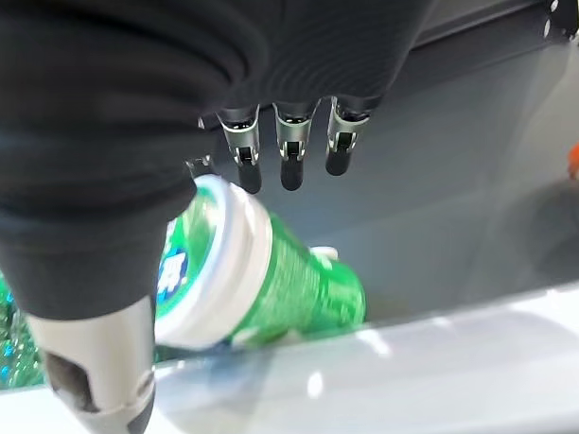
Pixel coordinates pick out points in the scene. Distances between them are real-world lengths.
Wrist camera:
How far is the spot at column 465, row 339 away from the spot at column 440, row 375? A rough figure will do.
Answer:
Just about 2 cm.
Along the viewing direction, how far away is the spot at column 542, row 407? A rough figure will do.
Answer:
Its depth is about 10 cm.
Depth estimate for the spot at column 169, row 198, please. A rough figure will do.
Answer:
6 cm, roughly.
How much distance separates the camera from the spot at column 465, row 339? A rough figure will do.
Answer:
It's roughly 12 cm from the lens.
For the spot at column 518, row 8 and the spot at column 423, row 371, whose distance to the camera is larger?
Answer:
The spot at column 518, row 8 is farther.
